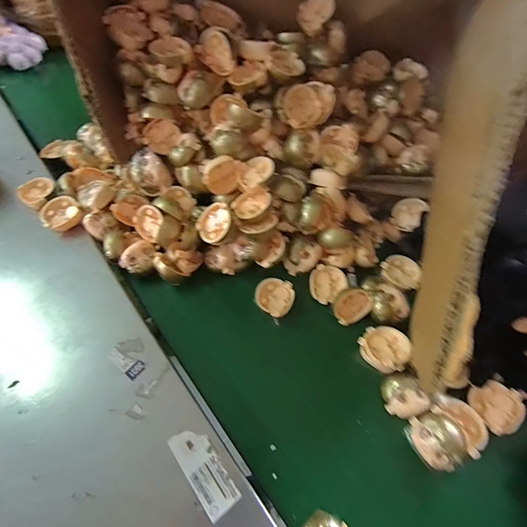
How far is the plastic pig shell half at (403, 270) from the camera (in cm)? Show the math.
Edges: (379, 273), (421, 273)
Real size: about 5.8 cm
Size in pixels = 421 - 379 = 42 px
Focal length: about 310 px
Depth = focal length * real size / size in pixels = 310 * 5.8 / 42 = 42.8 cm
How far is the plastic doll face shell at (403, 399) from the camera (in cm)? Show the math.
Edges: (381, 397), (429, 397)
Real size: about 5.4 cm
Size in pixels = 429 - 381 = 48 px
Depth = focal length * real size / size in pixels = 310 * 5.4 / 48 = 34.9 cm
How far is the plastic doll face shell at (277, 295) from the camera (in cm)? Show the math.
Edges: (253, 298), (295, 298)
Real size: about 5.3 cm
Size in pixels = 295 - 253 = 42 px
Depth = focal length * real size / size in pixels = 310 * 5.3 / 42 = 39.1 cm
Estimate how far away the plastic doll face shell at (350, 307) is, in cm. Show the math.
Edges: (331, 307), (372, 307)
Real size: about 5.3 cm
Size in pixels = 372 - 331 = 41 px
Depth = focal length * real size / size in pixels = 310 * 5.3 / 41 = 40.1 cm
